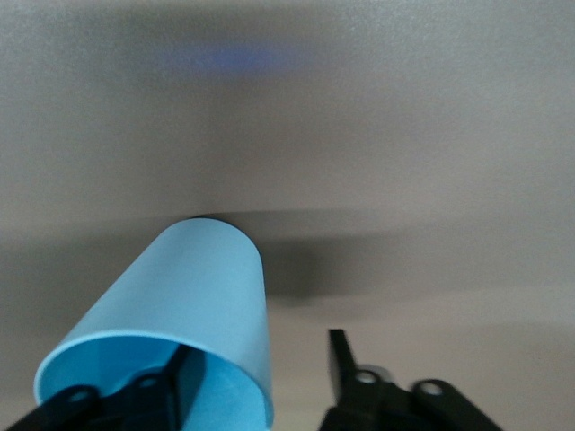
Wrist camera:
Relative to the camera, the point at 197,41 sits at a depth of 0.13 meters.
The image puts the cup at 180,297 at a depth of 0.12 meters.
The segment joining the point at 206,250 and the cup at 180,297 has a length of 0.03 meters.
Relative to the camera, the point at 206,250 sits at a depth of 0.15 meters.
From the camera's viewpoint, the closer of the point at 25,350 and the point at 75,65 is the point at 75,65.
